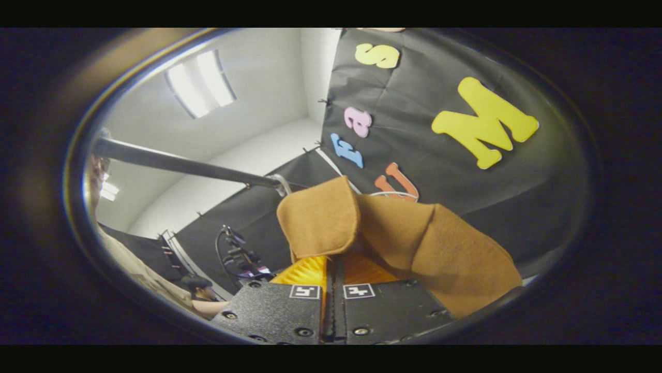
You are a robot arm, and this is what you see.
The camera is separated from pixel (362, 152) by 93.7 centimetres.
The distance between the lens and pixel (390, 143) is 68.1 centimetres.
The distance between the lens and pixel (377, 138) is 73.5 centimetres.
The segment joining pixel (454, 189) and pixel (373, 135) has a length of 51.6 centimetres.
